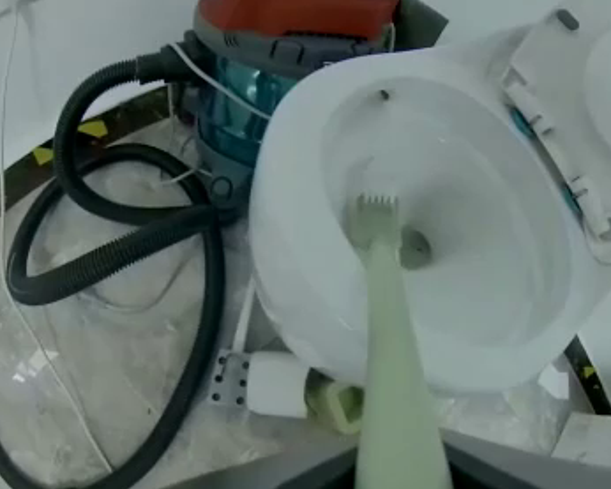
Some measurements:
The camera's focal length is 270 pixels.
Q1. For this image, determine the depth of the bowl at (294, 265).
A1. 16 cm

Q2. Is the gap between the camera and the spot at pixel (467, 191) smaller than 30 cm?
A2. No

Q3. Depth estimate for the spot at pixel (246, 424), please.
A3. 43 cm

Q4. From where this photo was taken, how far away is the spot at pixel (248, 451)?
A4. 41 cm

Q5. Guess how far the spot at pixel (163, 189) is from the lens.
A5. 60 cm

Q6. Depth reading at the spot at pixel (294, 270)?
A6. 16 cm

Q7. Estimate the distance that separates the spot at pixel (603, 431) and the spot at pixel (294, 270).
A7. 113 cm

